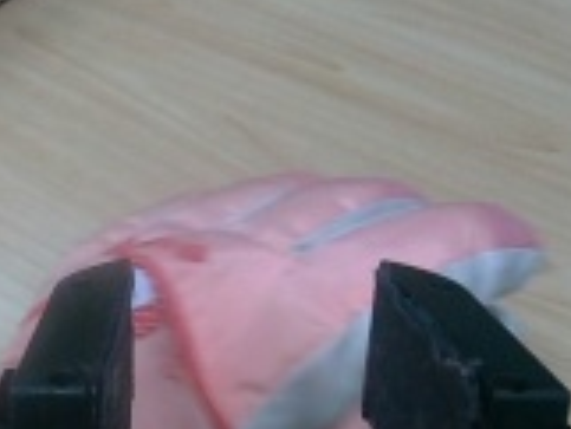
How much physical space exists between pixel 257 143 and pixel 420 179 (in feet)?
0.220

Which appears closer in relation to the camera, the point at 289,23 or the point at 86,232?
the point at 86,232

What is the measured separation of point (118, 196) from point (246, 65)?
98mm

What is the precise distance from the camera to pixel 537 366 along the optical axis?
79 mm

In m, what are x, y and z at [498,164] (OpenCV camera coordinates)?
(0.084, -0.019, 0.331)

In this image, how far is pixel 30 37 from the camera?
35.9cm

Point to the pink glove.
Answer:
(260, 349)

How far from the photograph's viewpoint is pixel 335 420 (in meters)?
0.162

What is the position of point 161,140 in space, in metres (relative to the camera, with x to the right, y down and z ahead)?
(-0.052, -0.031, 0.320)

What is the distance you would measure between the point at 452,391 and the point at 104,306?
0.039 m

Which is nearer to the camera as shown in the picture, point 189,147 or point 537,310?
point 537,310

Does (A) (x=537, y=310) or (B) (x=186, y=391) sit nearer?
(B) (x=186, y=391)

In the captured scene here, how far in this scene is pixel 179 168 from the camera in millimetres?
311

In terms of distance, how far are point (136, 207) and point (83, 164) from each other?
1.27 inches

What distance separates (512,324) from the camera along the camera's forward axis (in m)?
0.274

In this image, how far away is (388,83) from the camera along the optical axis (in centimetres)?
36.1

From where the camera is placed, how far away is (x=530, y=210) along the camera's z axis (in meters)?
0.315

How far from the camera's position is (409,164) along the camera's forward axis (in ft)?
1.068
